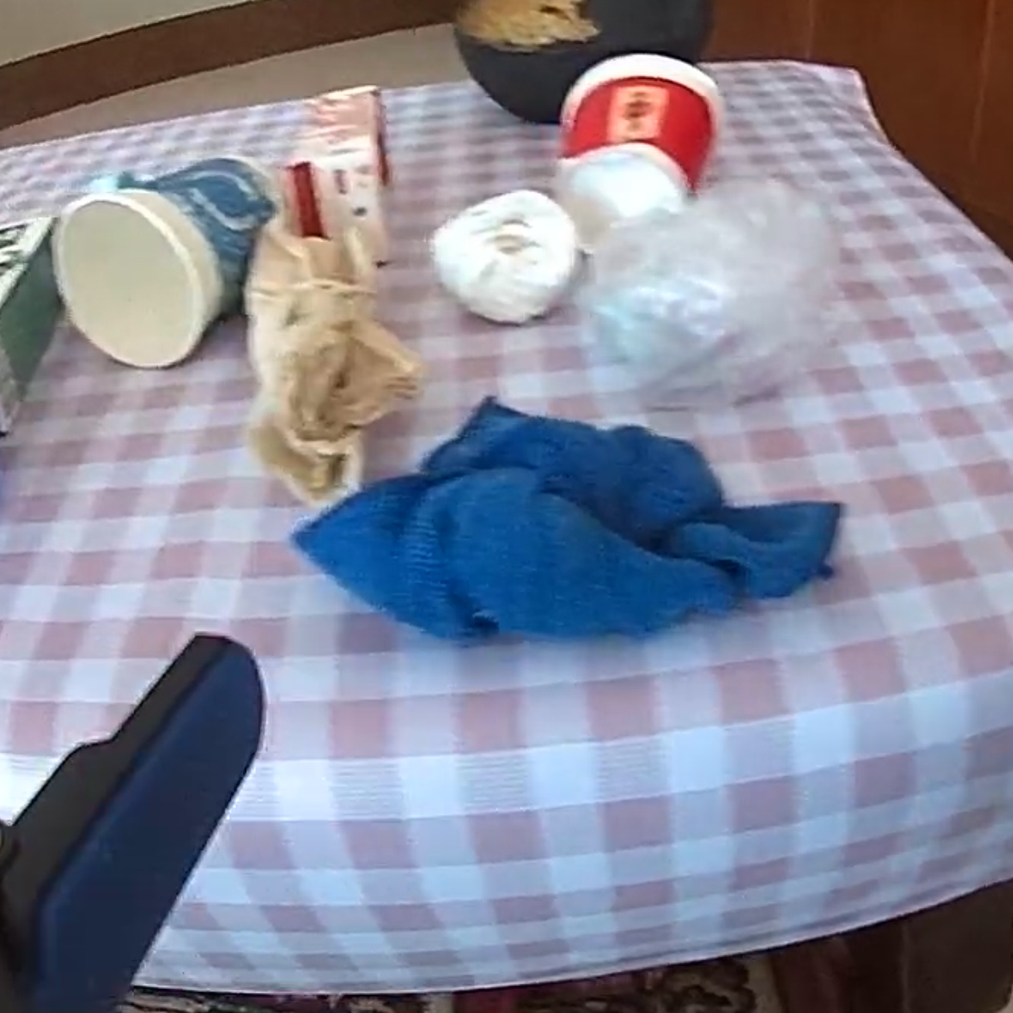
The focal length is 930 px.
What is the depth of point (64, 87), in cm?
224.9
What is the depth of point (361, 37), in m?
2.669
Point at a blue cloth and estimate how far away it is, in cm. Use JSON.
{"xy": [530, 525], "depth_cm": 19.1}
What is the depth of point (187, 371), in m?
0.313
